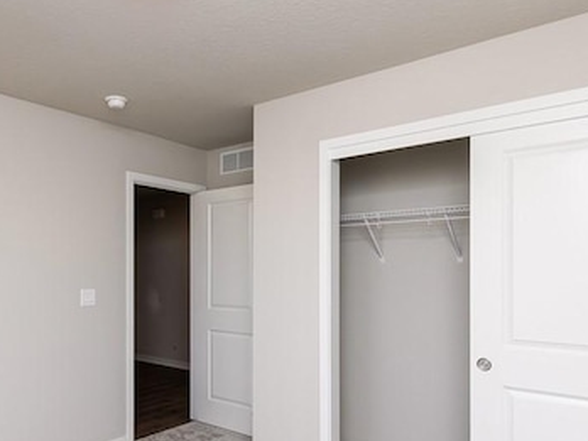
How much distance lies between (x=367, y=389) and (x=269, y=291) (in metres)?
1.06

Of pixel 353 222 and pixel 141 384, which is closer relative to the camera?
pixel 353 222

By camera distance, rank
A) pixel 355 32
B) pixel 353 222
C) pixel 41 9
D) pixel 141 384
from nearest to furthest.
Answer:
pixel 41 9 → pixel 355 32 → pixel 353 222 → pixel 141 384

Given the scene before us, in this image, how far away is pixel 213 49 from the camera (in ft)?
8.43

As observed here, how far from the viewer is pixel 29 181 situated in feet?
10.3

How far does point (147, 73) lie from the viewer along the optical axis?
9.20ft

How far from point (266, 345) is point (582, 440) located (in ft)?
5.48

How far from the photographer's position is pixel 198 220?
14.7 feet

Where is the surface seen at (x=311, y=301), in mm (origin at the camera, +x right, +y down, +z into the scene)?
(93, 487, 3102)

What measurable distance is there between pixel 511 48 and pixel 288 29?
1.03m

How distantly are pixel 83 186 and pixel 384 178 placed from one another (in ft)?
6.82

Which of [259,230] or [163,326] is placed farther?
[163,326]

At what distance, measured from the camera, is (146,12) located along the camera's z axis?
217cm

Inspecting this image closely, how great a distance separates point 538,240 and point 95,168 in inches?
108

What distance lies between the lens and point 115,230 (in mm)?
3705

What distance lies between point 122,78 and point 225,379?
2.56 m

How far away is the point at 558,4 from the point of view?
7.88 feet

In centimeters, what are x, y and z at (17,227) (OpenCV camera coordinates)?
(-175, 4, 305)

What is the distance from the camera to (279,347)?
10.5ft

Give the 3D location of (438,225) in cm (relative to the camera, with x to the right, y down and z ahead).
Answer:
(88, 5, 347)

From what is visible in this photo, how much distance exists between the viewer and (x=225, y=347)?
14.0 feet

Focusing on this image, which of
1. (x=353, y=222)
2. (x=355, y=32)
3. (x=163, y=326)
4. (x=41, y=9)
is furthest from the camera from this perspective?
(x=163, y=326)

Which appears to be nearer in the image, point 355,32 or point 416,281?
point 355,32
